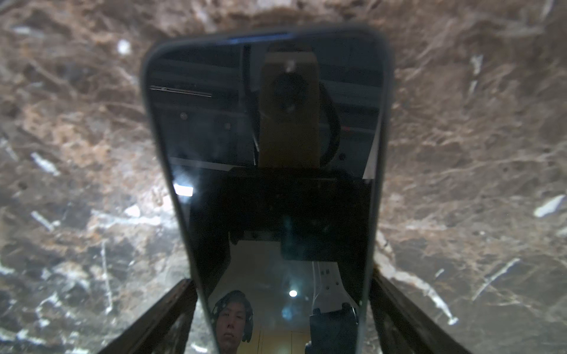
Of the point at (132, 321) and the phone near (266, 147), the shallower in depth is the phone near (266, 147).
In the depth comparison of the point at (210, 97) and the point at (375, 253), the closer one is the point at (210, 97).
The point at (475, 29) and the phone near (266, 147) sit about 75 millimeters from each other.
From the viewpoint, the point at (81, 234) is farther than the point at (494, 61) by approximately 25 millimeters.
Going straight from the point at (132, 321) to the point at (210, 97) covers 121 millimeters.
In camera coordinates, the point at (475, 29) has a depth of 62 millimeters.
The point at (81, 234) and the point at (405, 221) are 143 millimeters apart.
